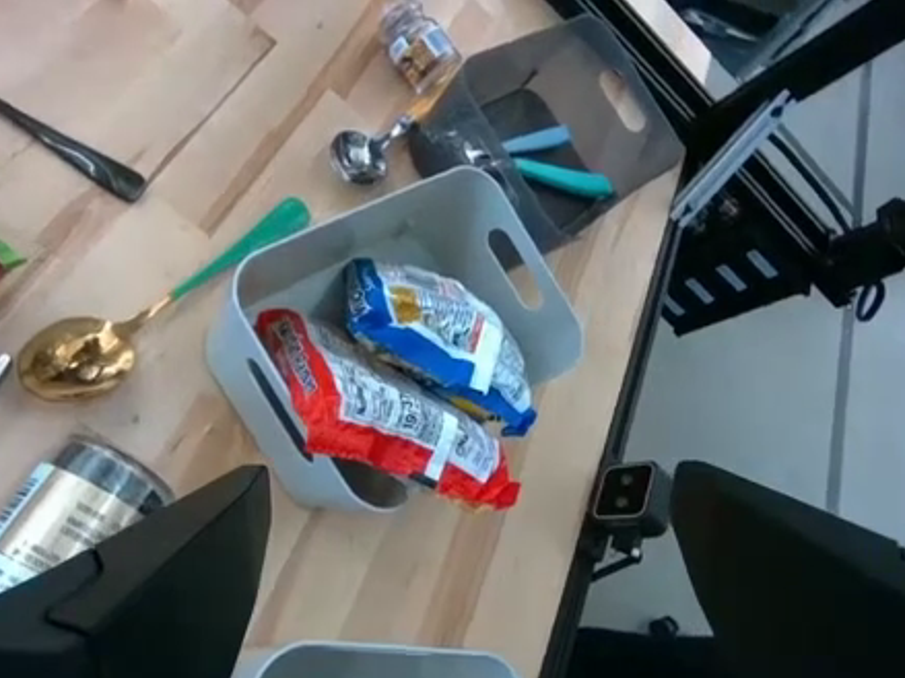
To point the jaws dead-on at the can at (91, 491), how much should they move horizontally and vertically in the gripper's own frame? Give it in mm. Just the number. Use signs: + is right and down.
-139, 80
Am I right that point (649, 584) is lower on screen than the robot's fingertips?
yes
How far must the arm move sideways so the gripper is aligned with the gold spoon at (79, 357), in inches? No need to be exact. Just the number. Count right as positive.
-6
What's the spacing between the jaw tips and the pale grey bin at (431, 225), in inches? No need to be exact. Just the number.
14
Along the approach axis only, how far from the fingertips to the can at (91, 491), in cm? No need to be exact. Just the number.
14
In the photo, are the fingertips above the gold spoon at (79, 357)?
no
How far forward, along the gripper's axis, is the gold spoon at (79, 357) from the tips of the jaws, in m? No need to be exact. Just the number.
0.19
